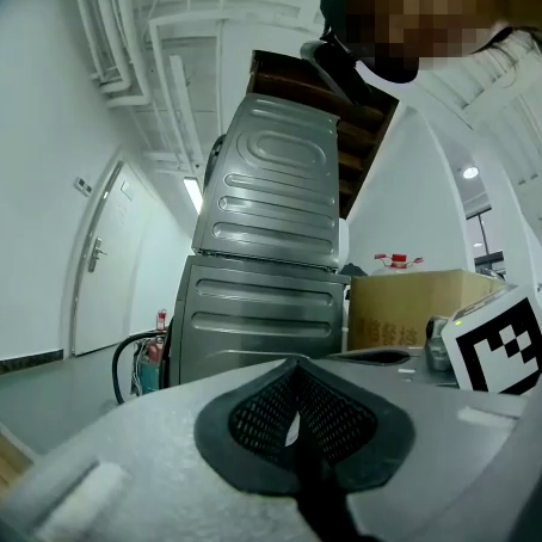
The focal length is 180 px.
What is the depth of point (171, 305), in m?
3.06
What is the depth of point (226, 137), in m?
0.55
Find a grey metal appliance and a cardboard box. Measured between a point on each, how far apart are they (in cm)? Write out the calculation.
Grey metal appliance: at (260, 295), depth ≈ 50.1 cm
Cardboard box: at (390, 307), depth ≈ 60.6 cm
Gap across the image ≈ 45.2 cm
Depth gap = 60.6 - 50.1 = 10.5 cm
Total distance = √(gap across the image² + depth gap²) = √(45.2² + 10.5²) = 46.4 cm
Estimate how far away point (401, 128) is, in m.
1.23
